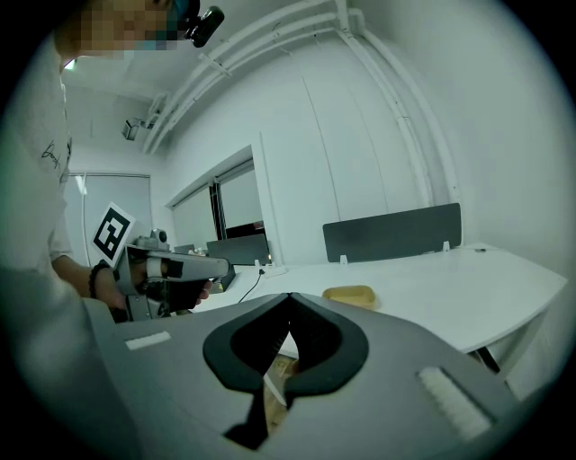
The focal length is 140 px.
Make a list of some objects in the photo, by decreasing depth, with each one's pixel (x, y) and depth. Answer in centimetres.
- dark gray desk divider: [243, 251]; 107.0 cm
- yellow tray: [363, 296]; 41.0 cm

